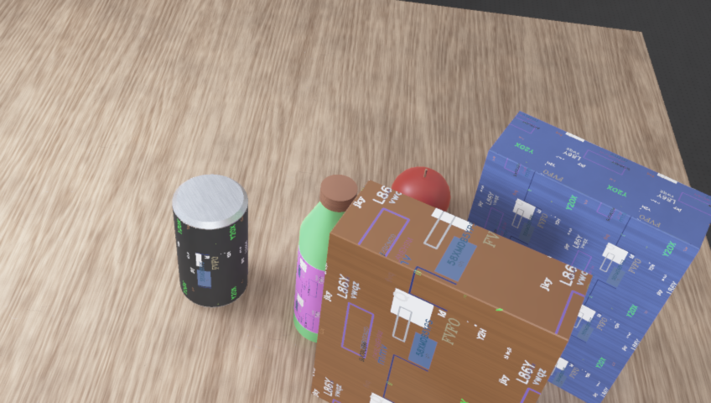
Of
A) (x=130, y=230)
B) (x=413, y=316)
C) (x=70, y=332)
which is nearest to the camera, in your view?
(x=413, y=316)

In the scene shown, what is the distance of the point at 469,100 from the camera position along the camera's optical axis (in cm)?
102.1

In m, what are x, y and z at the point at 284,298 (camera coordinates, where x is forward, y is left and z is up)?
(0.775, 0.070, -0.095)

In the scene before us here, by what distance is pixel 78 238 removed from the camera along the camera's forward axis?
800mm

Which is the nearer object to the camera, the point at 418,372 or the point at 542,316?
the point at 542,316

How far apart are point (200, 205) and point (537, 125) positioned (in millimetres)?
293

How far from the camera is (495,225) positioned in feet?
2.15

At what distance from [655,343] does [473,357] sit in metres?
0.31

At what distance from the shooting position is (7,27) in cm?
102.9

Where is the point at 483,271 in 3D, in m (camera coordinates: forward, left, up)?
(0.537, -0.087, -0.048)

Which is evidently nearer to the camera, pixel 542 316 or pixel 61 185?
pixel 542 316

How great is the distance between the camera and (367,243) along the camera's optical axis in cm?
54.4

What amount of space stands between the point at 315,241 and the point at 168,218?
0.799ft

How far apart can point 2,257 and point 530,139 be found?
51.9 centimetres

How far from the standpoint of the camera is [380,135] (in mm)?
956

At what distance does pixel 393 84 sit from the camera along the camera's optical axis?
3.373 ft

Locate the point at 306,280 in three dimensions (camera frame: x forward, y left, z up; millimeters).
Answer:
(686, 43, -68)

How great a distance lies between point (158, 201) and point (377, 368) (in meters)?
0.34

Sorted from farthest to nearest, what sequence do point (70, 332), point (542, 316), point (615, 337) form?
1. point (70, 332)
2. point (615, 337)
3. point (542, 316)

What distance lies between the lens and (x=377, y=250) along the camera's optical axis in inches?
21.28

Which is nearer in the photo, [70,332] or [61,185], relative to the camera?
[70,332]

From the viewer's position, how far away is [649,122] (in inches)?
40.47

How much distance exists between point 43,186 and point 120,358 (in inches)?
9.45
